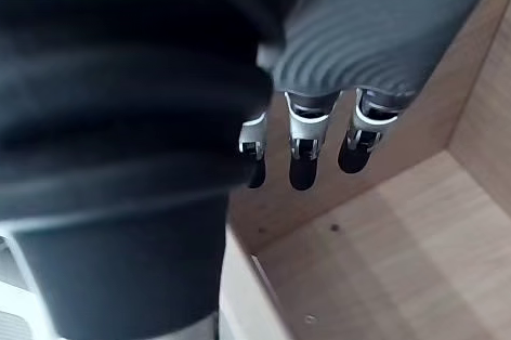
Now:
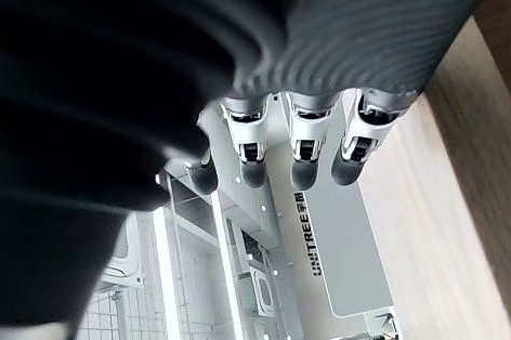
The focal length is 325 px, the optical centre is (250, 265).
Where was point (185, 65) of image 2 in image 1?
on the gripper
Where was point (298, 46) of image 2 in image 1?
on the gripper
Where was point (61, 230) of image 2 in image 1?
moved
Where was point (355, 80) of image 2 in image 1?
on the gripper
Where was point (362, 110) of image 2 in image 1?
on the gripper
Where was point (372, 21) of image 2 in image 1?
on the gripper
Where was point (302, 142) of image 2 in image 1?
on the gripper
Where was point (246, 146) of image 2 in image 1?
on the gripper
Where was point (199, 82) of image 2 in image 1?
on the gripper
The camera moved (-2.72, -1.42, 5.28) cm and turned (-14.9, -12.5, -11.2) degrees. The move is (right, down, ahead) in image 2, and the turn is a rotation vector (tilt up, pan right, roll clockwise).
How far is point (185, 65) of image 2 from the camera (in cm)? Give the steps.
Same point in image 1: it moves with the camera, so can't triangulate
Estimated depth ≈ 5.2 cm
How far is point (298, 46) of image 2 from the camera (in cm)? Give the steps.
Same point in image 1: it moves with the camera, so can't triangulate
Estimated depth ≈ 6.5 cm
